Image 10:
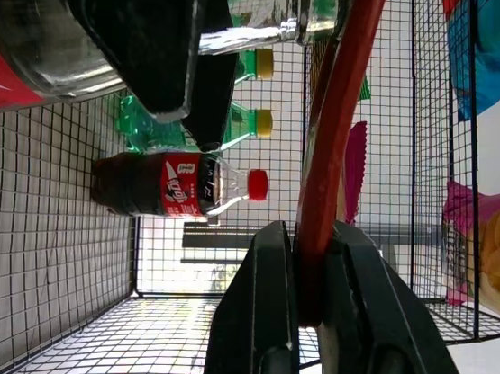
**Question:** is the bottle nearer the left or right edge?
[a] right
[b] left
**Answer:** [b]

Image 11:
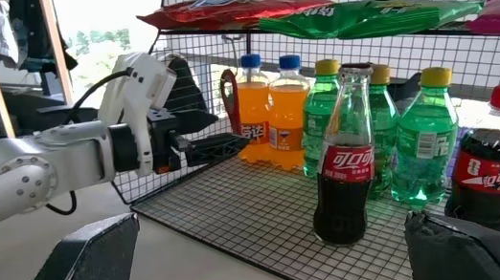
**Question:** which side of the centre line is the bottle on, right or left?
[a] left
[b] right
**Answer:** [b]

